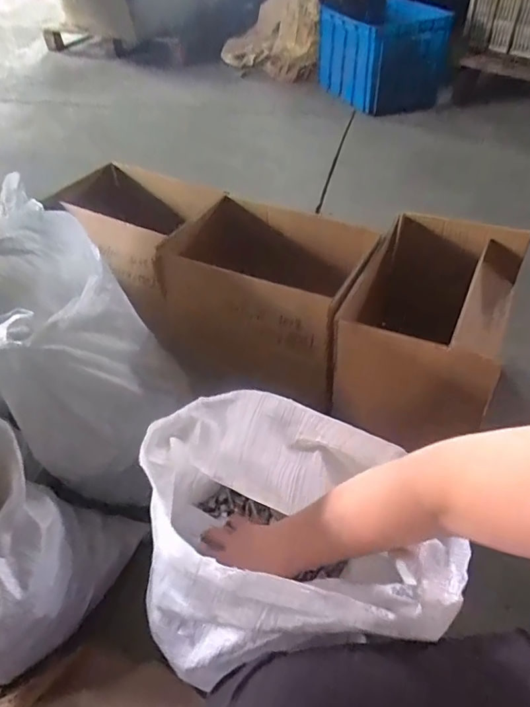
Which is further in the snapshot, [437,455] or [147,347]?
[147,347]

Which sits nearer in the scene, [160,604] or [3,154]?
[160,604]

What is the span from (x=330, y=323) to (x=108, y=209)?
745 mm

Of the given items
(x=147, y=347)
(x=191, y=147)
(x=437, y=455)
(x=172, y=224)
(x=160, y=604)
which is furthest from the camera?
(x=191, y=147)

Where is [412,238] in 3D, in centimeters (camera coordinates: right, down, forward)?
(28.5, -22.1, 92.1)

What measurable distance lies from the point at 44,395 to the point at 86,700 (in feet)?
1.263

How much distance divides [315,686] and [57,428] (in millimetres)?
514

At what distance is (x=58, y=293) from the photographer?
71.5cm

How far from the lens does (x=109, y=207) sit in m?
1.191

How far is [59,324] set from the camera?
0.567m

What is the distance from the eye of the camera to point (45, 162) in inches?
73.34

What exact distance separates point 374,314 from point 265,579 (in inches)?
33.42

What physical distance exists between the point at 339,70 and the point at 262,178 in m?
1.037

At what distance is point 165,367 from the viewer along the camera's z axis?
2.697 feet

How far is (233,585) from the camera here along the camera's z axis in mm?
359

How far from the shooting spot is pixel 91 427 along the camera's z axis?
2.265 ft

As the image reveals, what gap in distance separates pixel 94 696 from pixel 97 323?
48.1 centimetres

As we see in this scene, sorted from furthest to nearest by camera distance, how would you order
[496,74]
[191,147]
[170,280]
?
[496,74], [191,147], [170,280]

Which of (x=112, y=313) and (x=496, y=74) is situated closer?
(x=112, y=313)

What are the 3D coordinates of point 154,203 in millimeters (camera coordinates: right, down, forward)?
(-270, -368, 1171)

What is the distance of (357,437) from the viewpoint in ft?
1.611

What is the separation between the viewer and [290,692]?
30.6 cm

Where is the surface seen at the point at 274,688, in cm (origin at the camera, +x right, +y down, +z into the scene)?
(0.6, 21.5, 30.6)
